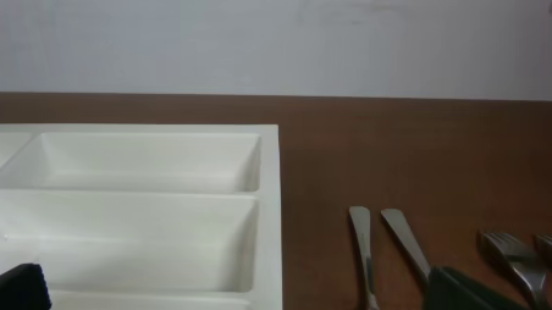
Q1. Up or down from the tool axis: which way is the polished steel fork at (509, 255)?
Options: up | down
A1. down

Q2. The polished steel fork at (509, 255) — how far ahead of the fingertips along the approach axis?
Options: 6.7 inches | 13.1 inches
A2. 6.7 inches

